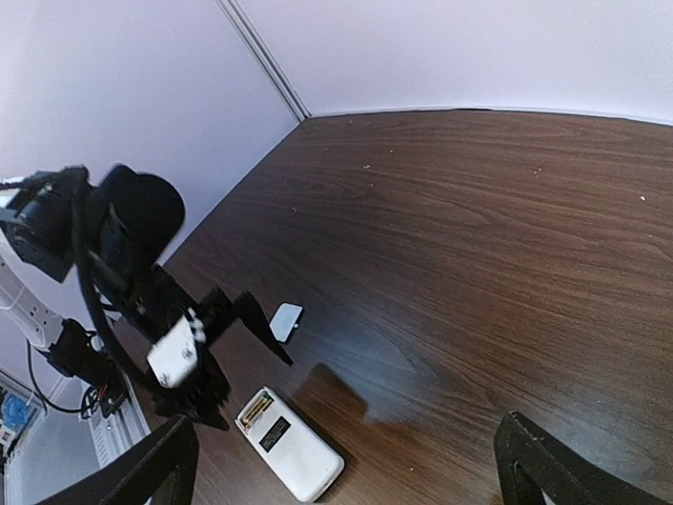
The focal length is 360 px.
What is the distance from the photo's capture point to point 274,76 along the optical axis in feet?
2.78

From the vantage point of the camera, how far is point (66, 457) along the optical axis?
442 millimetres

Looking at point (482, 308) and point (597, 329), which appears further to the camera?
point (482, 308)

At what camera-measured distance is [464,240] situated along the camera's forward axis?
1.246 ft

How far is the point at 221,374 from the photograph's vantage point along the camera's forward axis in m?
0.22

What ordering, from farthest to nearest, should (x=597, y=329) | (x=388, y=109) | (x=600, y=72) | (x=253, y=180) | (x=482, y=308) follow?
(x=253, y=180) → (x=388, y=109) → (x=600, y=72) → (x=482, y=308) → (x=597, y=329)

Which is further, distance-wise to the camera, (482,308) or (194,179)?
(194,179)

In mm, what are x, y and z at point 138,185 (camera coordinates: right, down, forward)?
(-140, -45, 217)

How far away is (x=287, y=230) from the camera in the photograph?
561 mm

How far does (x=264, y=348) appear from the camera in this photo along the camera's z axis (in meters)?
0.41

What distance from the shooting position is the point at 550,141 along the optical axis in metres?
0.41

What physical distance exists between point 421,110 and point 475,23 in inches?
8.15

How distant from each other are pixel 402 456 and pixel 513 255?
221 millimetres

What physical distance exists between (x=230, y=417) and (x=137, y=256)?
0.24 metres

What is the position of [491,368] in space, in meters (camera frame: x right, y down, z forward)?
(0.127, 0.100, 0.273)

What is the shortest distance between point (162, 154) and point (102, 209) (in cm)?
58.8

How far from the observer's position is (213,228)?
27.71 inches

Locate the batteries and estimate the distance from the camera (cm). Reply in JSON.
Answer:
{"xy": [253, 413], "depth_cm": 33.6}

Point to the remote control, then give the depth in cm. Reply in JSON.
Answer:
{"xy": [296, 447], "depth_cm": 28.8}
